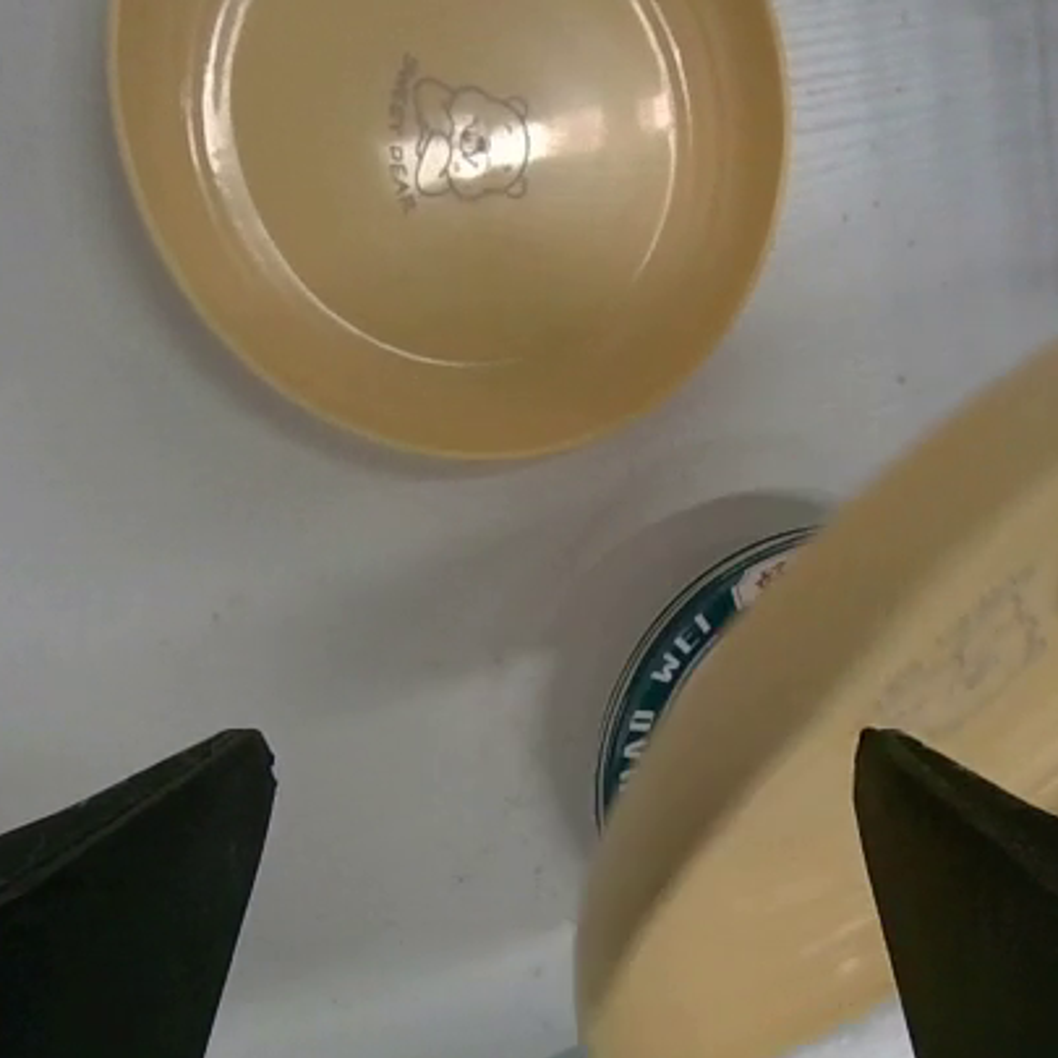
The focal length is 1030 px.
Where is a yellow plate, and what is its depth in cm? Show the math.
Pixel: (474, 223)
Endpoints: (152, 228), (771, 228)
Size in pixels = 771 - 152 = 619 px
Real size ≈ 18.9 cm
Distance from the camera = focal length × real size / size in pixels = 1030 × 18.9 / 619 = 31.4 cm
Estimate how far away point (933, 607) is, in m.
0.126
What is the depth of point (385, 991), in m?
0.377
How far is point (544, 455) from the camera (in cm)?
32.6
